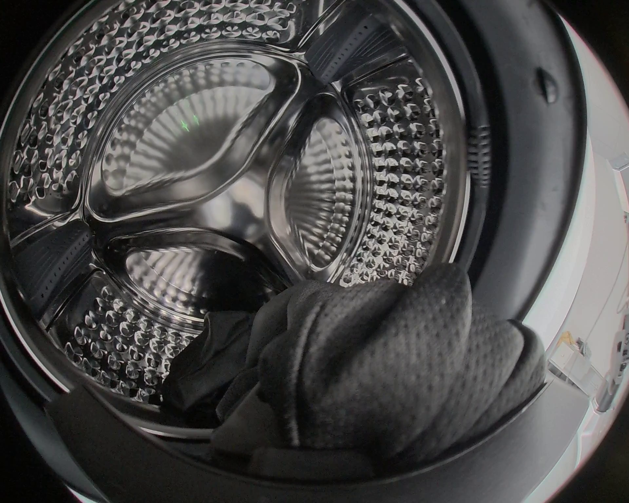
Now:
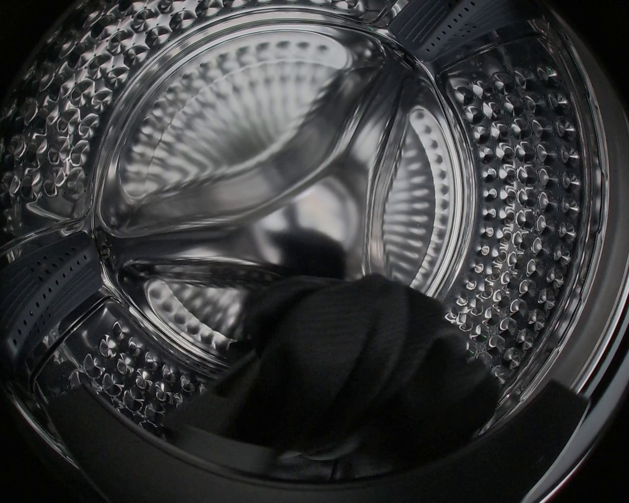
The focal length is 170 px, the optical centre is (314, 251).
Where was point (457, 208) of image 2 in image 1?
[360, 190]
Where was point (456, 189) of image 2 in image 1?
[359, 176]
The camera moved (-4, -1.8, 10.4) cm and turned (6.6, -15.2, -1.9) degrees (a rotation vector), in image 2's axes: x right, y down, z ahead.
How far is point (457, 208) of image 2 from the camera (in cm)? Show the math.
In image 1: (360, 190)
Lens distortion: too large to triangulate
Depth by eye ~ 21.1 cm
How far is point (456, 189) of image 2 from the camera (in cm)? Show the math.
In image 1: (359, 176)
Lens distortion: too large to triangulate
Depth by eye ~ 20.5 cm
